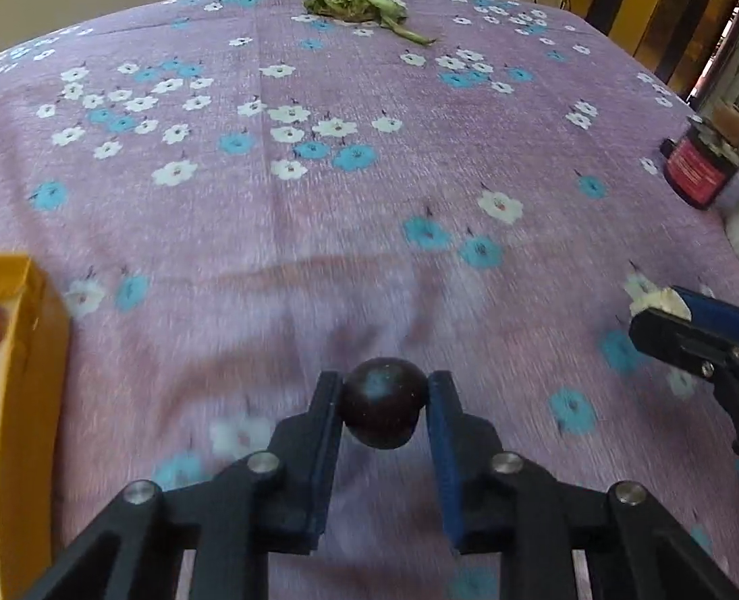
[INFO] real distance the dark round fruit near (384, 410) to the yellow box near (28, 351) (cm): 13
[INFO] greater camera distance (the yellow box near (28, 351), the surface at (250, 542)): yellow box near (28, 351)
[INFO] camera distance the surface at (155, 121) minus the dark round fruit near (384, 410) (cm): 12
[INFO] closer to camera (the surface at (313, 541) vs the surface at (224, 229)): surface at (313, 541)
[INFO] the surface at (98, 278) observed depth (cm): 17
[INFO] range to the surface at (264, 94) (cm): 26
